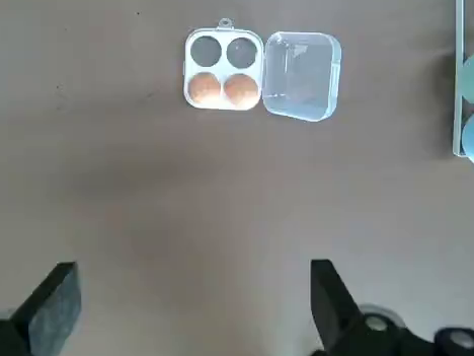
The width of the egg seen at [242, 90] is 4.7 centimetres.
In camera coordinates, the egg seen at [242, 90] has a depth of 49.7 centimetres.
